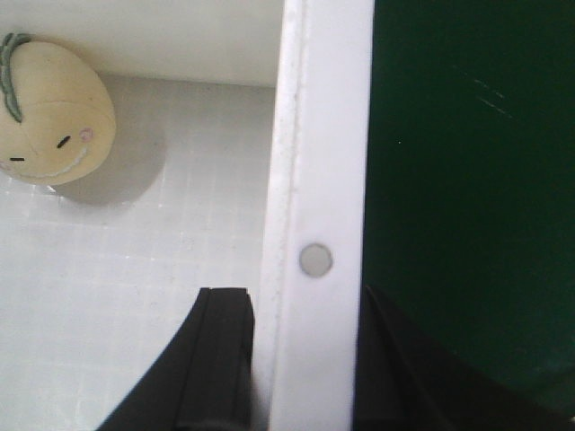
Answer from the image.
the spot at pixel (112, 338) depth estimate:
28.9 cm.
more distant of the spot at pixel (179, 184) / the spot at pixel (232, 20):
The spot at pixel (179, 184).
distance from camera to the spot at pixel (363, 74):
9.2 cm.
depth to the spot at pixel (386, 240):
34.7 cm.
d(the spot at pixel (112, 338), the spot at pixel (363, 74)):
26.1 cm.
